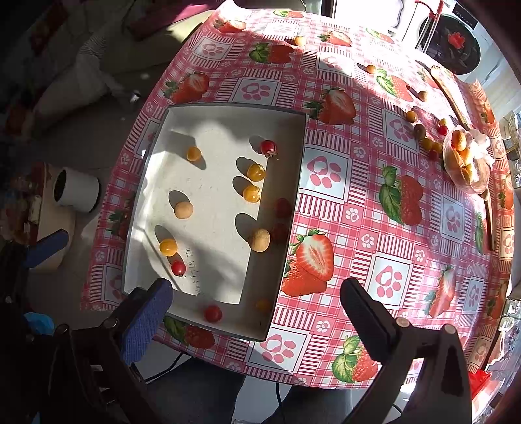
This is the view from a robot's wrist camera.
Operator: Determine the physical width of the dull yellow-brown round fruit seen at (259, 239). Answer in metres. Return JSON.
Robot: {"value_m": 0.023}
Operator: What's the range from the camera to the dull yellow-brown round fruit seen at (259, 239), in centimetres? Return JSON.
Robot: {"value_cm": 22.4}
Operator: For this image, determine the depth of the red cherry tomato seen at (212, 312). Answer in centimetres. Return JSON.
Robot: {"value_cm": 22.9}
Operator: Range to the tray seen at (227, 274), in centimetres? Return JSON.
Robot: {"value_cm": 24.7}
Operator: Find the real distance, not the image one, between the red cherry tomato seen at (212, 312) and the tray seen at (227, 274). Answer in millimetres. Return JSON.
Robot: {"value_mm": 53}
